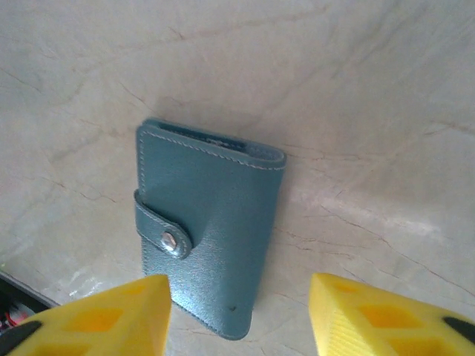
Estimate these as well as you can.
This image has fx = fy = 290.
Q1. Relative to the gripper, where exactly is the wallet at (206, 193): left/right, above/below, ahead/behind? Answer in a sentence.
A1. The three-part move needed to put the fingertips on the wallet at (206, 193) is 14mm left, 11mm up and 44mm forward.

